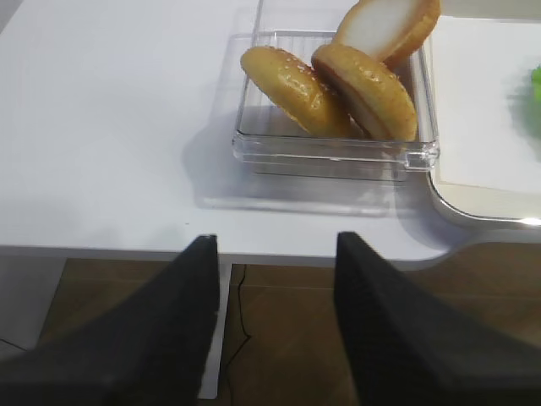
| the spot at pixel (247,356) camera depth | 1.053 meters |
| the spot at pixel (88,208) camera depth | 0.338 meters |
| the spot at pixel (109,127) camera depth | 0.386 meters |
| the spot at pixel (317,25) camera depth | 0.461 meters |
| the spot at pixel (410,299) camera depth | 0.080 meters |
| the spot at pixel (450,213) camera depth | 0.296 meters |
